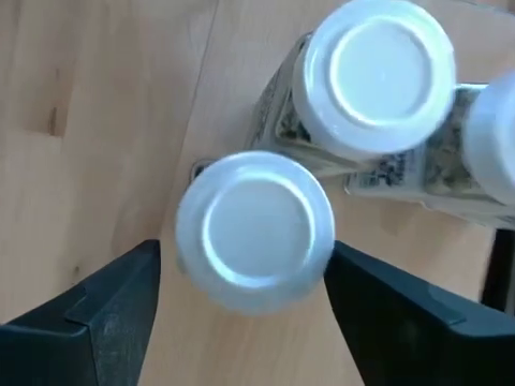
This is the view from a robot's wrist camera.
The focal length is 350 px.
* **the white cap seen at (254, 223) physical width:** 4.4 cm
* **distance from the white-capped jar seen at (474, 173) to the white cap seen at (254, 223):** 7.6 cm
